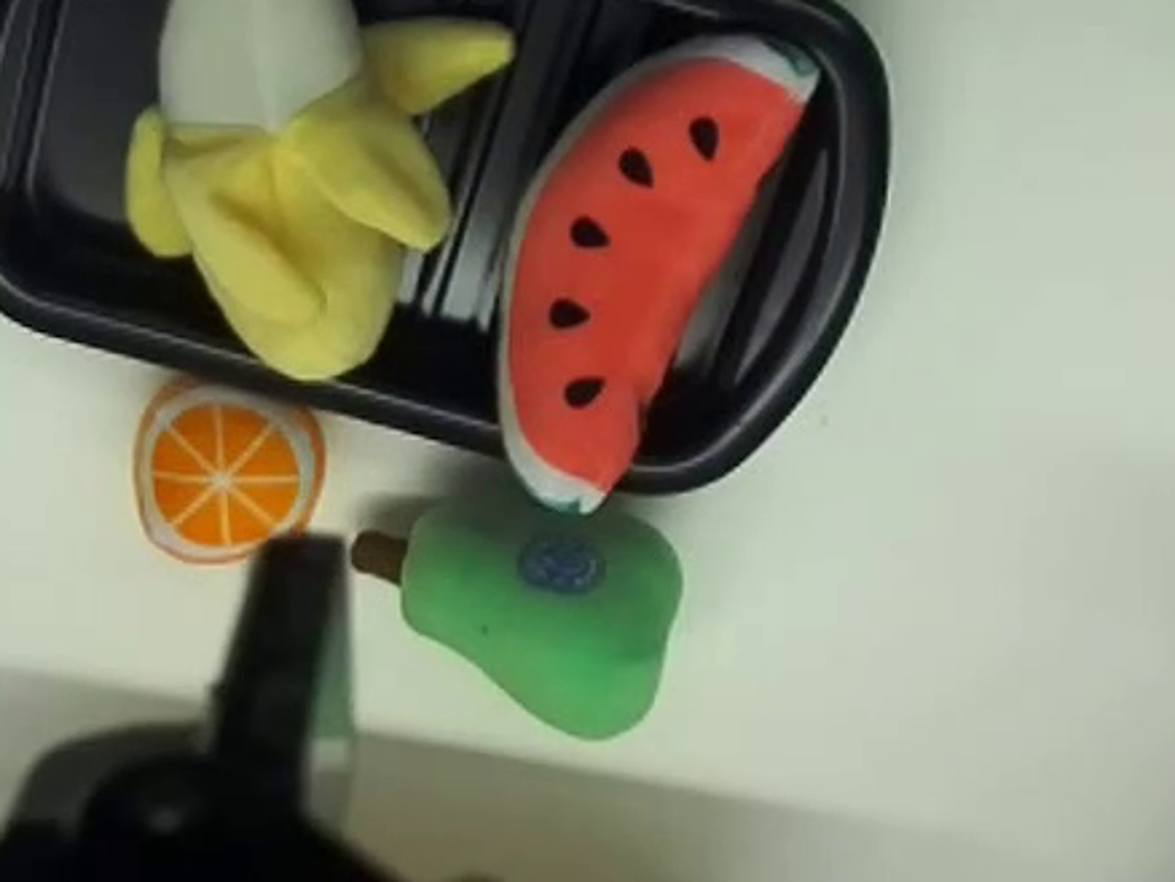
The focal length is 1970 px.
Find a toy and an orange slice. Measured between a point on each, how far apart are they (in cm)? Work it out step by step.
Toy: pixel (631, 215), depth ≈ 51.7 cm
Orange slice: pixel (226, 443), depth ≈ 55.6 cm
Difference across the image ≈ 12.8 cm
Depth difference = 55.6 - 51.7 = 3.9 cm
Straight-line distance = √(difference across the image² + depth difference²) = √(12.8² + 3.9²) = 13.4 cm
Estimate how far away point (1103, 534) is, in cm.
59.9
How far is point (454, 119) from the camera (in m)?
0.55
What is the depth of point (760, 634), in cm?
61.6
